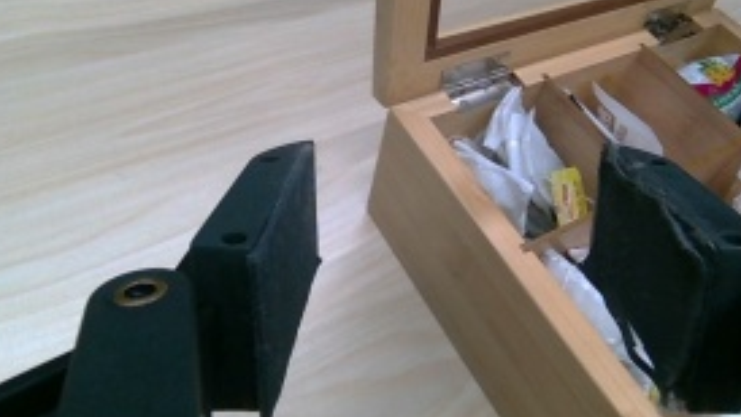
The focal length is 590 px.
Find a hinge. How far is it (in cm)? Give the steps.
Position in the image: (477, 82)
Opposite edges: (472, 60), (483, 102)
Apparent span = sqrt((483 - 472)^2 + (102 - 60)^2) = 43 px
True span ≈ 1.9 cm
Distance from the camera = focal length * true span / apparent span = 590 * 1.9 / 43 = 26.1 cm
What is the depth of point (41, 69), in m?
0.321
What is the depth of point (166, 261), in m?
0.261
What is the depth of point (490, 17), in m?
0.262
